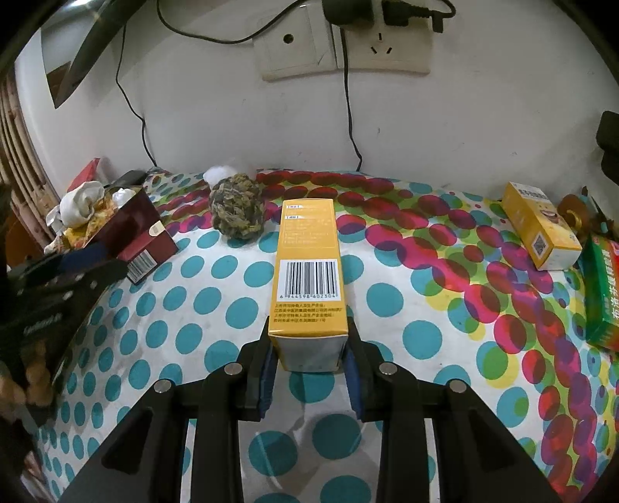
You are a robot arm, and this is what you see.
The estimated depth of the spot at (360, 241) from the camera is 18 cm.
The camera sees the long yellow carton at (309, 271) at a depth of 10 cm.
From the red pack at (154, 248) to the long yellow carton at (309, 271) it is 17 cm.
